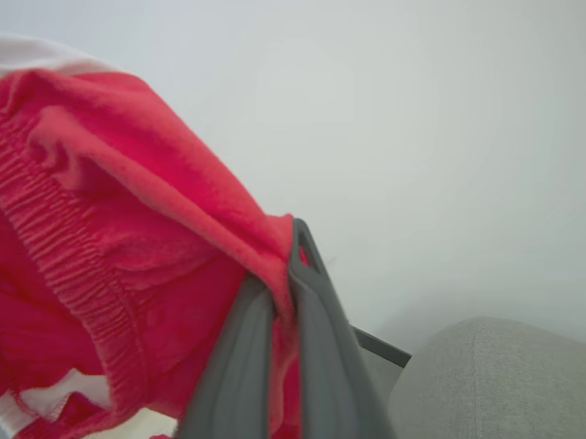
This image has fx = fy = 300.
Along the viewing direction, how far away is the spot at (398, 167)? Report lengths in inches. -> approximately 19 in
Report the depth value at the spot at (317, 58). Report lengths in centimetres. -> approximately 48 cm
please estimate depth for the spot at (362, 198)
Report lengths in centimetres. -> approximately 54 cm
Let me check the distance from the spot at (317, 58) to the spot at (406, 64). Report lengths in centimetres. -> approximately 14 cm
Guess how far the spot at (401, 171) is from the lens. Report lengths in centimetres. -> approximately 49 cm
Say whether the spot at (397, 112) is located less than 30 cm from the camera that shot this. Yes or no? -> no
